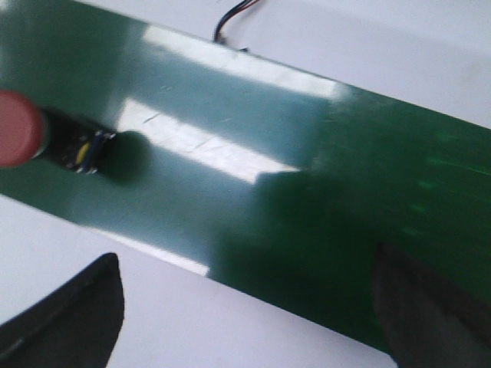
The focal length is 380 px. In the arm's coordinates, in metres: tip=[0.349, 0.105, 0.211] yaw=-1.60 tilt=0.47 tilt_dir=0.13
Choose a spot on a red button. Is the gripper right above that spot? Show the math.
Red button: at (21, 119)
Spot straight below the gripper: (267, 246)
Error right in the image ≈ -0.114 m
Error up in the image ≈ 0.068 m
Image right, in the arm's axes = (cos(yaw), sin(yaw)) = (cos(-1.60), sin(-1.60)) = (-0.029, -1.000)
Image up, in the arm's axes = (-sin(yaw), cos(yaw)) = (1.000, -0.029)
Move = error right × image right + error up × image up = -0.114 × (-0.029, -1.000) + 0.068 × (1.000, -0.029) = (0.071, 0.112) m
New position = tip + move = (0.349, 0.105) + (0.071, 0.112) = (0.420, 0.217) m
Distance to move = √(0.071² + 0.112²) = 0.133 m
Lined up (within 0.02 m)? 0.133 ≥ 0.02, so no
